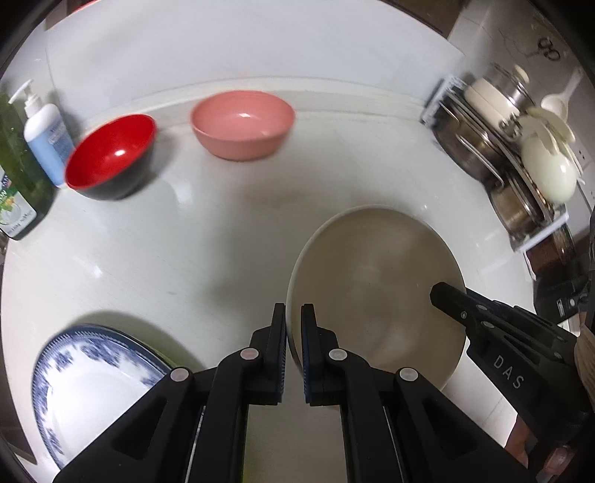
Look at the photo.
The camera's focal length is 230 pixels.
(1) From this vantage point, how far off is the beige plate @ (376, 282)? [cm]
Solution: Roughly 16.5 cm.
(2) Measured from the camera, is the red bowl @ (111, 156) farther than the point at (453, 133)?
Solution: Nope
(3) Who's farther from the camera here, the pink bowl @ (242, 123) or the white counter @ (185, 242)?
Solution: The pink bowl is the more distant one.
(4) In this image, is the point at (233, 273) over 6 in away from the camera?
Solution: Yep
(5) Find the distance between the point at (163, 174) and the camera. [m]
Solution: Depth: 0.232 m.
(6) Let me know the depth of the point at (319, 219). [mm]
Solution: 243 mm.
